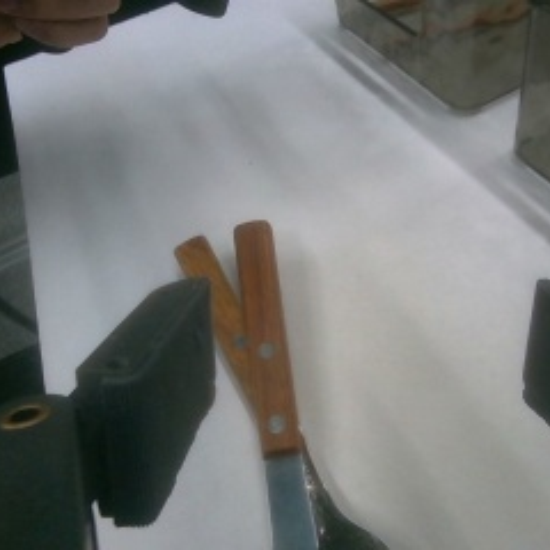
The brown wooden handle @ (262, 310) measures 1.4 cm across.
